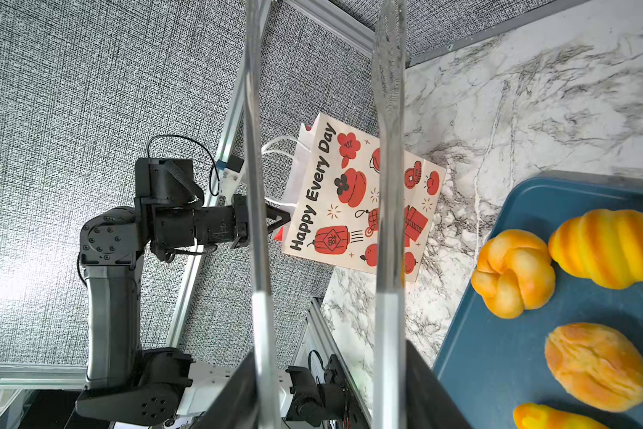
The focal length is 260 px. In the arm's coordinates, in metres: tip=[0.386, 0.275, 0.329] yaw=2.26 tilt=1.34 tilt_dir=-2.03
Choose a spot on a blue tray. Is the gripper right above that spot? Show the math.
Blue tray: pixel (491, 368)
Spot straight below the gripper: (633, 392)
Gap right in the image ≈ -0.132 m
Gap up in the image ≈ 0.030 m
Image right, in the arm's axes = (cos(yaw), sin(yaw)) = (cos(2.26), sin(2.26)) = (-0.636, 0.772)
Image up, in the arm's axes = (-sin(yaw), cos(yaw)) = (-0.772, -0.636)
Move = gap right × image right + gap up × image up = -0.132 × (-0.636, 0.772) + 0.030 × (-0.772, -0.636) = (0.061, -0.121) m
New position = tip + move = (0.386, 0.275) + (0.061, -0.121) = (0.447, 0.154) m
Distance to move = √(0.061² + (-0.121)²) = 0.136 m
Lined up (within 0.02 m)? 0.136 ≥ 0.02, so no
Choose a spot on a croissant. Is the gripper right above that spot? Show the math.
Croissant: pixel (615, 247)
Spot straight below the gripper: (633, 392)
Gap right in the image ≈ 0.043 m (measured parallel to the ground, though from here the point appears left of the landing spot)
Gap up in the image ≈ 0.097 m
Image right, in the arm's axes = (cos(yaw), sin(yaw)) = (cos(2.26), sin(2.26)) = (-0.636, 0.772)
Image up, in the arm's axes = (-sin(yaw), cos(yaw)) = (-0.772, -0.636)
Move = gap right × image right + gap up × image up = 0.043 × (-0.636, 0.772) + 0.097 × (-0.772, -0.636) = (-0.102, -0.028) m
New position = tip + move = (0.386, 0.275) + (-0.102, -0.028) = (0.284, 0.247) m
Distance to move = √((-0.102)² + (-0.028)²) = 0.106 m
Lined up (within 0.02 m)? 0.106 ≥ 0.02, so no
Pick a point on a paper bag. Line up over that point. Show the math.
Paper bag: pixel (330, 233)
Spot straight below the gripper: (633, 392)
Gap right in the image ≈ -0.208 m
Gap up in the image ≈ 0.199 m
Image right, in the arm's axes = (cos(yaw), sin(yaw)) = (cos(2.26), sin(2.26)) = (-0.636, 0.772)
Image up, in the arm's axes = (-sin(yaw), cos(yaw)) = (-0.772, -0.636)
Move = gap right × image right + gap up × image up = -0.208 × (-0.636, 0.772) + 0.199 × (-0.772, -0.636) = (-0.021, -0.287) m
New position = tip + move = (0.386, 0.275) + (-0.021, -0.287) = (0.365, -0.012) m
Distance to move = √((-0.021)² + (-0.287)²) = 0.288 m
Lined up to begin with (within 0.02 m)? 0.288 ≥ 0.02, so no
